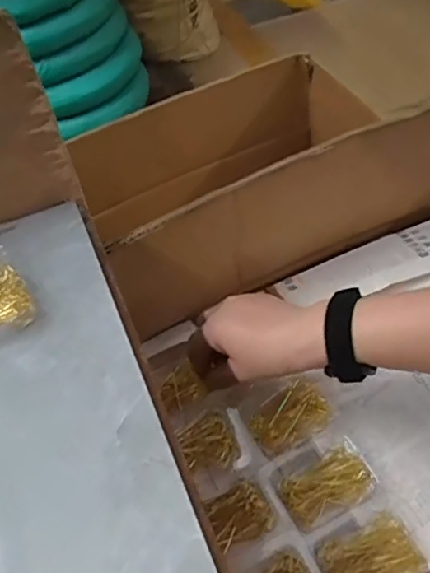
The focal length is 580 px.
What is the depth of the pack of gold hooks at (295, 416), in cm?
52.0
